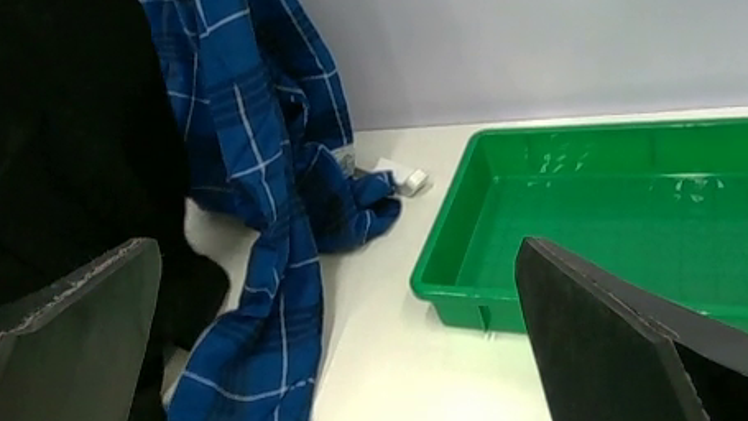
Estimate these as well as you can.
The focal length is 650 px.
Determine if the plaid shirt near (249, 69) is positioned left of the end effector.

Yep

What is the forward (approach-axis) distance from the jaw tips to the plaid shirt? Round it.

Approx. 34 centimeters

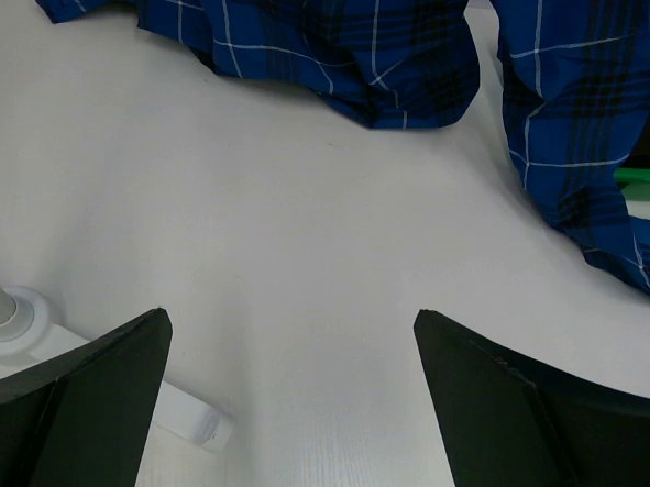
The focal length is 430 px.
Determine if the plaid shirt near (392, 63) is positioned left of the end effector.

Nope

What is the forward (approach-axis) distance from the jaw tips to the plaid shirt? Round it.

Approx. 37 centimeters

